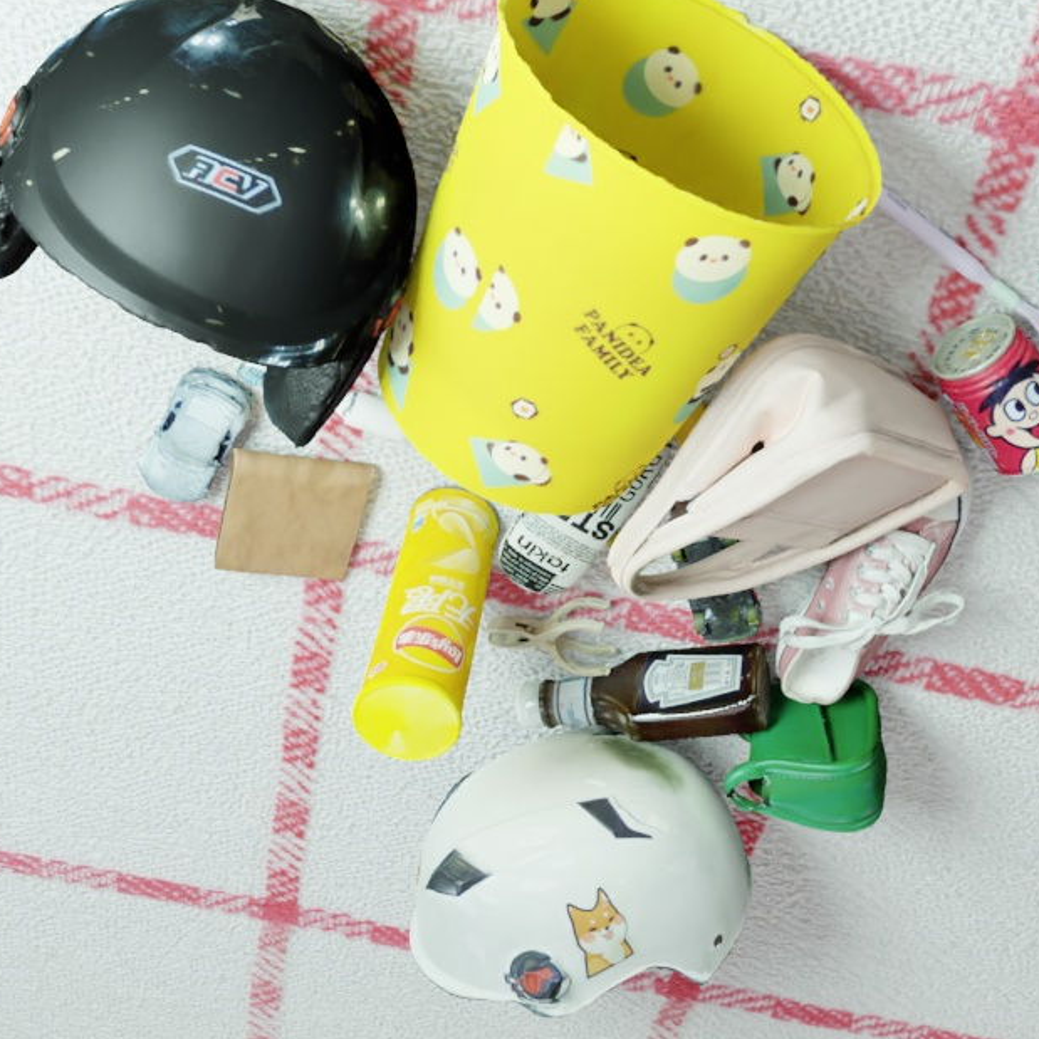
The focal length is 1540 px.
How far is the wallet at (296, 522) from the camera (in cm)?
113.3
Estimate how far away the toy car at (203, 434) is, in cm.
110.2
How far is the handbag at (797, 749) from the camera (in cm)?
117.4
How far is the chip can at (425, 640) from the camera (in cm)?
106.4
